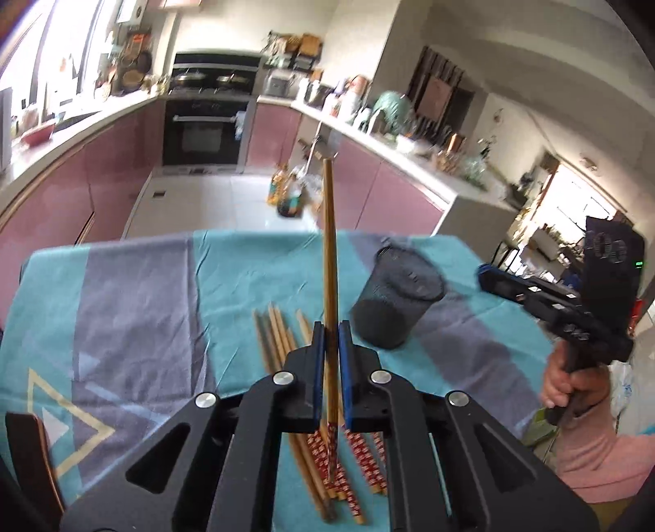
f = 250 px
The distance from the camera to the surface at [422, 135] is 3152 mm.
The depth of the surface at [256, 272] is 307 mm.
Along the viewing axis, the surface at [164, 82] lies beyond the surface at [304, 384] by 1387 mm.
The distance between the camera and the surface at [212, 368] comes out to 198 mm.
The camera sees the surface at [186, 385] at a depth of 176 mm.
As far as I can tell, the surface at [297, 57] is 1917 mm from the camera.
